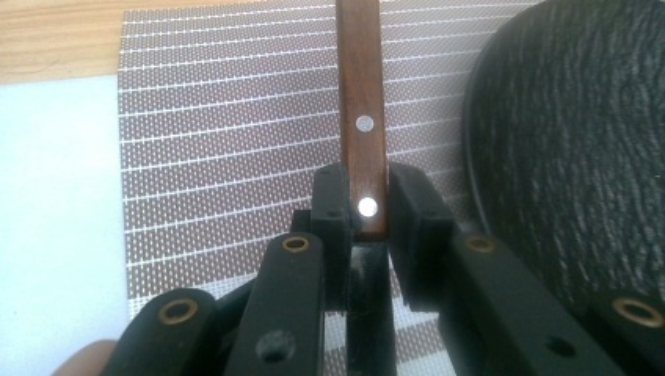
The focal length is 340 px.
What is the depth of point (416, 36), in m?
0.182
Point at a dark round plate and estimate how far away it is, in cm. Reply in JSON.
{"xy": [563, 105], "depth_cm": 16.1}
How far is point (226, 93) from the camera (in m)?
0.153
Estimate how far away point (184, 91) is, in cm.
15.1
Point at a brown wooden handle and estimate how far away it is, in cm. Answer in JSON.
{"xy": [358, 19], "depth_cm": 10.8}
